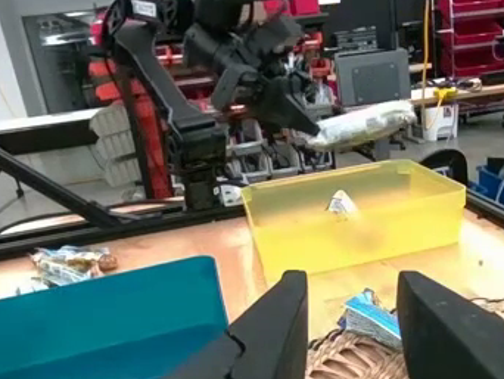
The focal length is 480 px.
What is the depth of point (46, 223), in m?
0.805
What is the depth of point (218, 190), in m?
0.781
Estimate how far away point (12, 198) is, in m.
3.524
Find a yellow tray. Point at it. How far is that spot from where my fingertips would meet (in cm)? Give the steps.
Where the fingertips would meet: at (354, 290), depth ≈ 10.9 cm
Yellow tray: at (316, 241), depth ≈ 52.4 cm
Ahead = object depth - fingertip depth = 52.4 - 10.9 = 41.5 cm
Right of the fingertips ≈ -0.1 cm
Down from the fingertips ≈ 1.6 cm
Distance = √(ahead² + right² + down²) = √(41.5² + (-0.1)² + 1.6²) = 41.5 cm
